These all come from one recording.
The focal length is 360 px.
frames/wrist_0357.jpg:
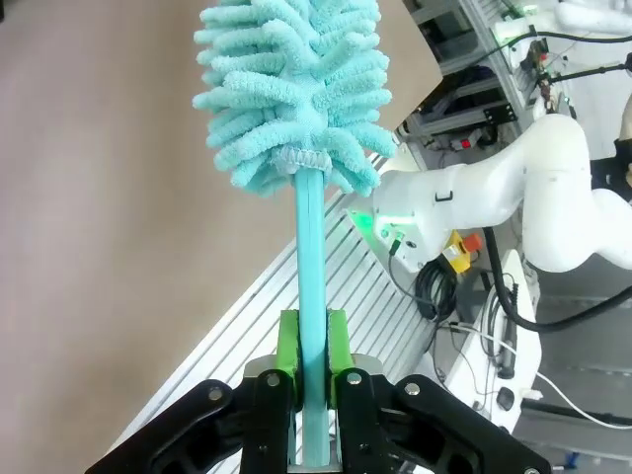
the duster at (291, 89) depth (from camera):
10.6 centimetres.
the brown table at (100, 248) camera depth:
28.1 centimetres.
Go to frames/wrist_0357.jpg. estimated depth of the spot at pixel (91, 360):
27.1 centimetres.
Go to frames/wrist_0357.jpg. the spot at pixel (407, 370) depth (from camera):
76.0 centimetres.
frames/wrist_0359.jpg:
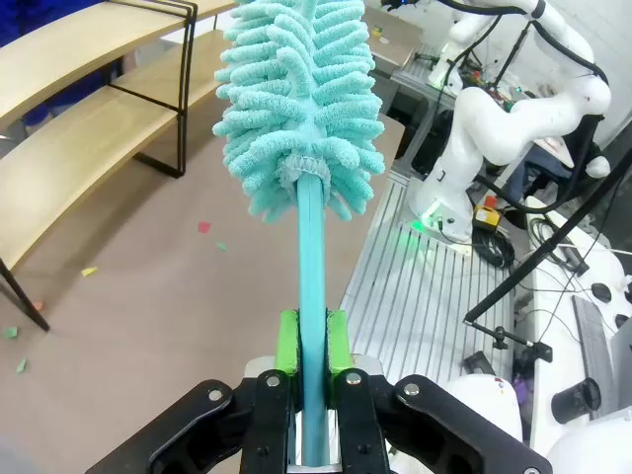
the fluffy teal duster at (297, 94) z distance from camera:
13.5 centimetres.
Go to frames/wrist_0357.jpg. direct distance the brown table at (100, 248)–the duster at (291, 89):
26.1 centimetres.
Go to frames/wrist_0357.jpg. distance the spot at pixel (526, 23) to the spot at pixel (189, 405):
164.8 centimetres.
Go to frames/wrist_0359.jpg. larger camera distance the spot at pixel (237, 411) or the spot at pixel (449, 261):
The spot at pixel (449, 261).
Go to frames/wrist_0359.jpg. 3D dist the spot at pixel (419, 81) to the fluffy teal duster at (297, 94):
191.6 centimetres.
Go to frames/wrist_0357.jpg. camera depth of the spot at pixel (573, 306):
233.0 centimetres.
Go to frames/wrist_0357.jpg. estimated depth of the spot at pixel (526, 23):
109.8 centimetres.
